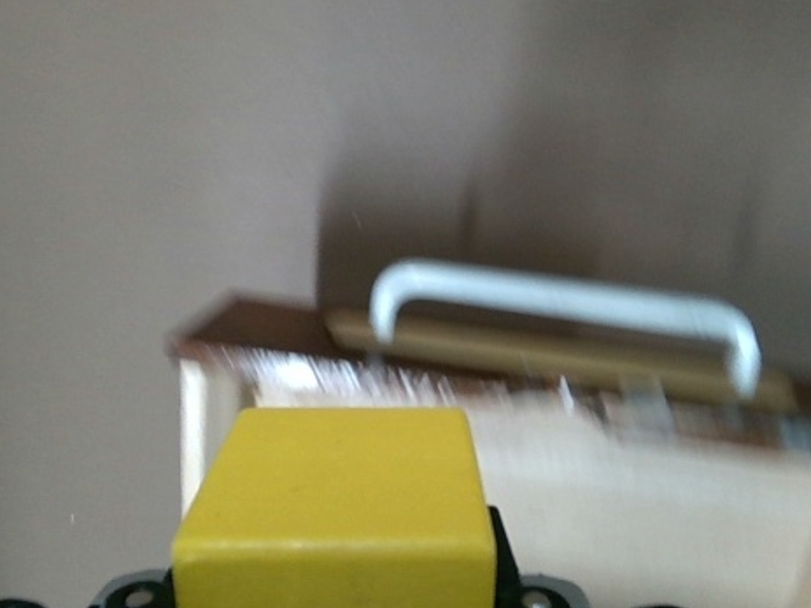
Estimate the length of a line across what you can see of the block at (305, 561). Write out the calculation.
Physical span ≈ 5.1 cm
Opposite edges: (174, 561), (496, 561)
Span in the image = 496 − 174 = 322 px
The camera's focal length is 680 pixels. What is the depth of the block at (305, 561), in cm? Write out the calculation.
Distance = focal length × physical span / span in the image = 680 × 5.1 / 322 = 10.8 cm
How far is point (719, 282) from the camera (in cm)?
42.2
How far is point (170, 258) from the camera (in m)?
0.468
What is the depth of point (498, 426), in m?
0.347
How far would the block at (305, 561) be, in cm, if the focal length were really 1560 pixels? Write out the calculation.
Distance = focal length × physical span / span in the image = 1560 × 5.1 / 322 = 24.7 cm
